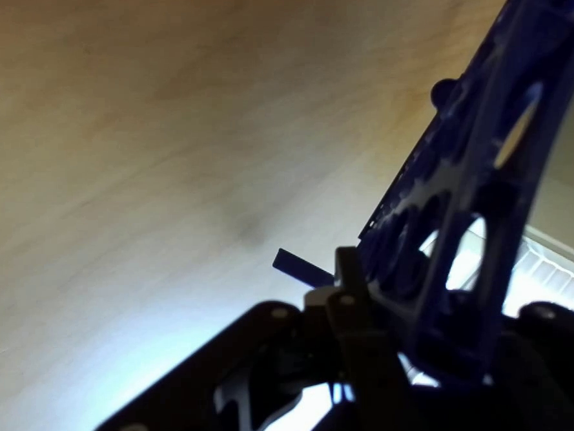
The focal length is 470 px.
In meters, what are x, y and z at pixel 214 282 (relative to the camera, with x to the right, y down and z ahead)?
(-0.051, 0.047, 0.333)

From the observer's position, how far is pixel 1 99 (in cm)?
17.1

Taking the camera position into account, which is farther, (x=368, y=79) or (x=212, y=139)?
(x=368, y=79)

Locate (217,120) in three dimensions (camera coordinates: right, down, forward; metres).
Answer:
(-0.037, -0.051, 0.257)

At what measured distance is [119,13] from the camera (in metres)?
0.19

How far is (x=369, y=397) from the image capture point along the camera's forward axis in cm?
8.4

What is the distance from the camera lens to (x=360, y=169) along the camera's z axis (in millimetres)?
399

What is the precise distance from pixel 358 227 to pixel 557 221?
37.4 cm

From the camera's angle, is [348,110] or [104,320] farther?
[348,110]

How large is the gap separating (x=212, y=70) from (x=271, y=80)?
1.74 inches

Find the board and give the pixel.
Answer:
(462,178)

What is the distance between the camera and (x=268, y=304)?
122 mm

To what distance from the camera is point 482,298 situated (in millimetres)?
103

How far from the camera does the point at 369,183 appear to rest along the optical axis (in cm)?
42.2

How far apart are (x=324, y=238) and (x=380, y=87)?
13.6 centimetres

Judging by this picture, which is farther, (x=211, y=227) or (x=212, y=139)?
(x=211, y=227)

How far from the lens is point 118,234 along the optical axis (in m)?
0.25

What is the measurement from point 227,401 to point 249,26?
19.6 cm
